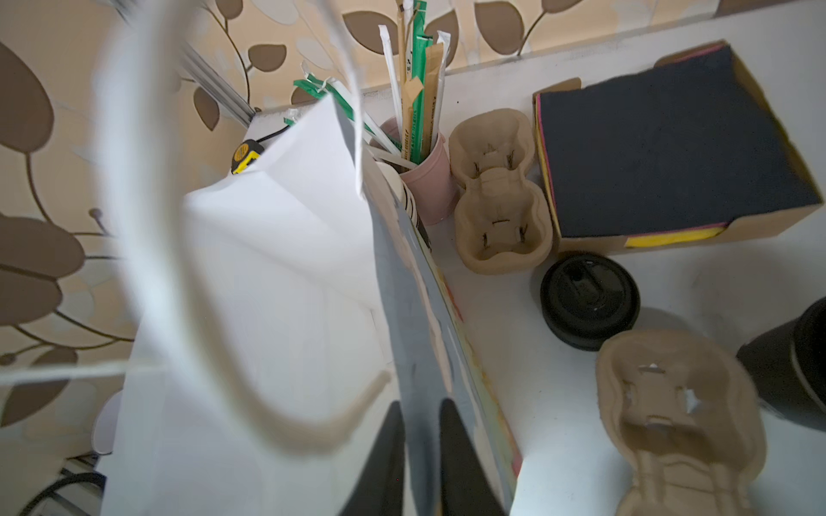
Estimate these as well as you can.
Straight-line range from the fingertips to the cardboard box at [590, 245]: 291 mm.
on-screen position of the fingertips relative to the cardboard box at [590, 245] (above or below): Below.
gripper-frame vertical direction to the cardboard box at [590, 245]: Down.
